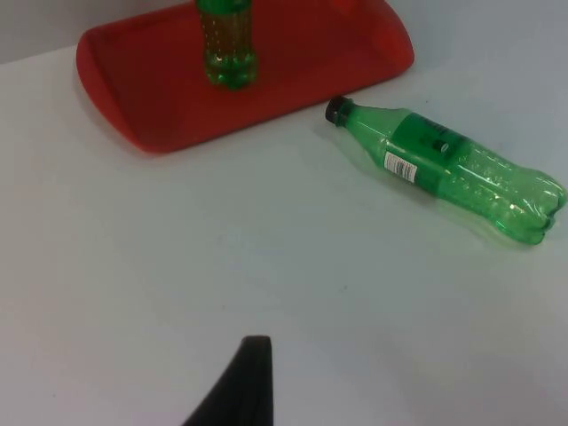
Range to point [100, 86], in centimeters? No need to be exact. 59 cm
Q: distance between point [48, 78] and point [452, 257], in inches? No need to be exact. 20 in
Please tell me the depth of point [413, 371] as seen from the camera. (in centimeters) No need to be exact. 42 cm
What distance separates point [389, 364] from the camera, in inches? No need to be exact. 17 in
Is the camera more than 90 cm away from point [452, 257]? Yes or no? no
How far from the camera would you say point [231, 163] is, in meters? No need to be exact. 0.56 m
